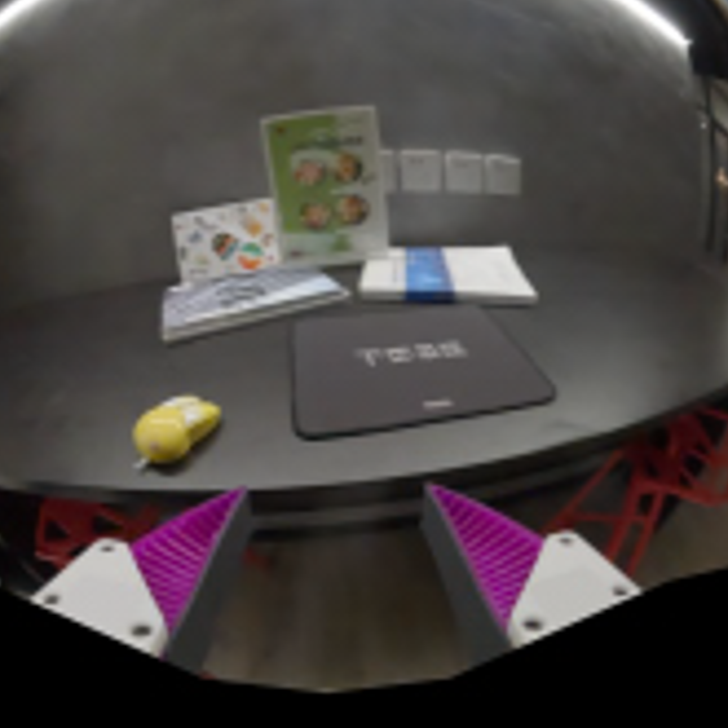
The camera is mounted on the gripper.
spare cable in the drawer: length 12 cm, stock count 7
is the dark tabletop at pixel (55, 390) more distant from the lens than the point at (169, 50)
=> nope
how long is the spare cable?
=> 12 cm
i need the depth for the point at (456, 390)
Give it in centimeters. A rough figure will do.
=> ~41 cm
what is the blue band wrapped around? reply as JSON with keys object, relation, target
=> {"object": "blue band", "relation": "around", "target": "white stack"}
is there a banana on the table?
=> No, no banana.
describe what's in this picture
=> A gripper with purple ribbed fingers faces a dark table holding a yellow object, a black mat with white lettering, some flat stacks and a green and white sign against a gray wall.
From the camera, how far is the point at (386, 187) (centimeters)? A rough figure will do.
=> ~76 cm
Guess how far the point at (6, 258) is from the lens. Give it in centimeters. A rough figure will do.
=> ~65 cm
